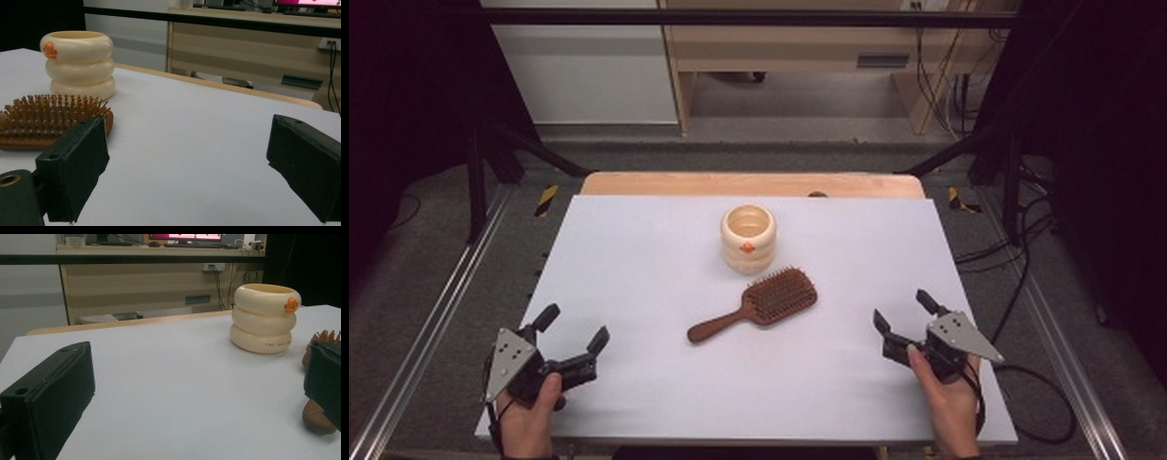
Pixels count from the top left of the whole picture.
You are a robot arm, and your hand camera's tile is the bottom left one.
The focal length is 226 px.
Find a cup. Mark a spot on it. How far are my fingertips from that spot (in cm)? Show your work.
Where the fingertips would meet: pixel (193, 351), depth ≈ 11.4 cm
Cup: pixel (264, 318), depth ≈ 34.3 cm
Ahead = object depth - fingertip depth = 34.3 - 11.4 = 22.9 cm
Right of the fingertips ≈ 12.8 cm
Down from the fingertips ≈ -3.6 cm
Straight-line distance = sqrt(ahead^2 + right^2 + down^2) = sqrt(22.9^2 + 12.8^2 + (-3.6)^2) = 26.5 cm
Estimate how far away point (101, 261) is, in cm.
106.1
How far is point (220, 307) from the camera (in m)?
1.78
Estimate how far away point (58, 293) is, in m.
1.30
